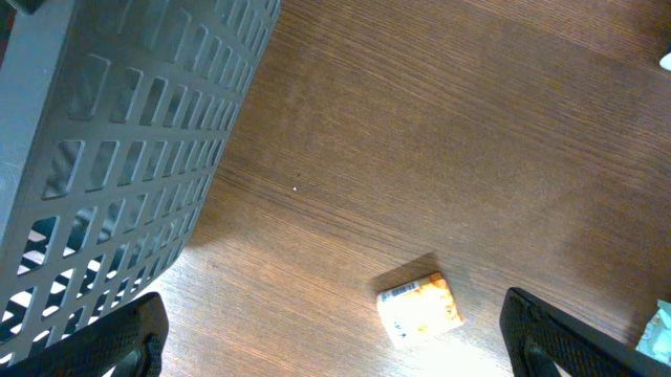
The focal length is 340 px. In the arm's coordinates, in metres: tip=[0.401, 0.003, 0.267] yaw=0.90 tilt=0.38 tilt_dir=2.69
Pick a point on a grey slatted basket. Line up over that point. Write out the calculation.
Grey slatted basket: at (127, 71)
Spot straight below the gripper: (357, 200)
Gap right in the picture ≈ -0.100 m
Gap up in the picture ≈ 0.081 m
Picture right, in the arm's axes = (cos(yaw), sin(yaw)) = (cos(0.90), sin(0.90)) = (0.622, 0.783)
Picture up, in the arm's axes = (-sin(yaw), cos(yaw)) = (-0.783, 0.622)
Move = gap right · picture right + gap up · picture up = -0.100 · (0.622, 0.783) + 0.081 · (-0.783, 0.622) = (-0.126, -0.028) m
Target = tip + move = (0.401, 0.003) + (-0.126, -0.028) = (0.275, -0.025) m
Distance to move = √((-0.126)² + (-0.028)²) = 0.129 m
Lined up before the move (within 0.02 m)? 0.129 ≥ 0.02, so no
